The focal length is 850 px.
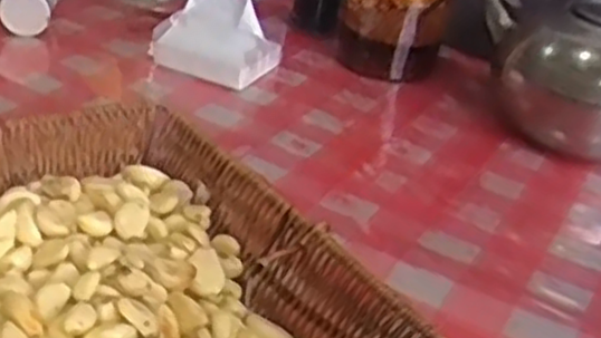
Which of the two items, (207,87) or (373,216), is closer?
(373,216)

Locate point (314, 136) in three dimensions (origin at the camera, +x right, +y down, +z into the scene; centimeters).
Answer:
(1.1, -2.7, 72.7)

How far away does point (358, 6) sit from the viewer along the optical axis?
2.680 feet

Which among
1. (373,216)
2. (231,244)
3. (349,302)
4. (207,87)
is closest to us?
(349,302)

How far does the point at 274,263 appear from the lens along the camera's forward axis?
474 mm

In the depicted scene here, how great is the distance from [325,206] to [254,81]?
0.190 meters

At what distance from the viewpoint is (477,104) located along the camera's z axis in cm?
80.4

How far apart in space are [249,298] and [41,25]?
43.4cm

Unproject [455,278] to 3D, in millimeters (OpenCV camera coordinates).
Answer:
(103, 74, 586)

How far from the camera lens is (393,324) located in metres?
0.420

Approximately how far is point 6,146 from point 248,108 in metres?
0.285

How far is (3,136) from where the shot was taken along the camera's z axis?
508 mm

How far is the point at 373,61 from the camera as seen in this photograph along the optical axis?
0.853 meters

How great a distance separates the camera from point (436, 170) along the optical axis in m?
0.707

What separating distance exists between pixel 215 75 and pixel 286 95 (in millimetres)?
70

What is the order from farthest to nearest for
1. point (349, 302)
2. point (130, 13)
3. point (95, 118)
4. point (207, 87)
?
point (130, 13), point (207, 87), point (95, 118), point (349, 302)

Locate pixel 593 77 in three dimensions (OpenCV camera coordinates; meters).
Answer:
(0.249, -0.078, 0.769)

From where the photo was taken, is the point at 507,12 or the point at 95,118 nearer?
the point at 95,118

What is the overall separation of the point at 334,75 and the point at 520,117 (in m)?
0.178

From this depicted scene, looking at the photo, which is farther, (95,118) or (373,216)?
(373,216)

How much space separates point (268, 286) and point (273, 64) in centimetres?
37.1

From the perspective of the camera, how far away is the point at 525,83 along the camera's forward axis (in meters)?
0.776

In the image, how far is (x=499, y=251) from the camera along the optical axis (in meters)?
0.628
